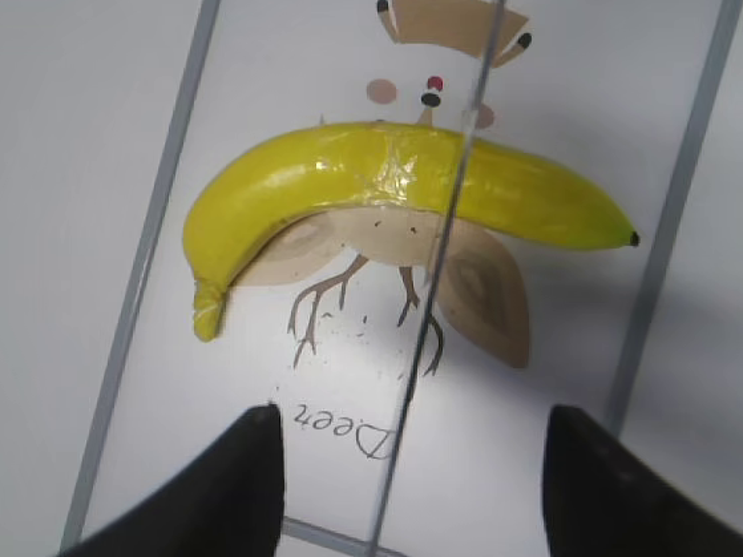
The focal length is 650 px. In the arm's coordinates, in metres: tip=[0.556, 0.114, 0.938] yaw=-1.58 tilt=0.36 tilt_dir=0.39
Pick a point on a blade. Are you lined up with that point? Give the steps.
Blade: at (480, 85)
Going straight down, the gripper lands at: (461, 347)
Error right in the image: about 0.007 m
Error up in the image: about 0.113 m
Image right, in the arm's axes = (cos(yaw), sin(yaw)) = (cos(-1.58), sin(-1.58)) = (-0.009, -1.000)
Image up, in the arm's axes = (-sin(yaw), cos(yaw)) = (1.000, -0.009)
Move = error right * image right + error up * image up = 0.007 * (-0.009, -1.000) + 0.113 * (1.000, -0.009) = (0.113, -0.008) m
Target = tip + move = (0.556, 0.114) + (0.113, -0.008) = (0.669, 0.106) m
Length of the move = sqrt(0.113^2 + (-0.008)^2) = 0.113 m
Lined up (within 0.02 m)? 0.113 >= 0.02, so no
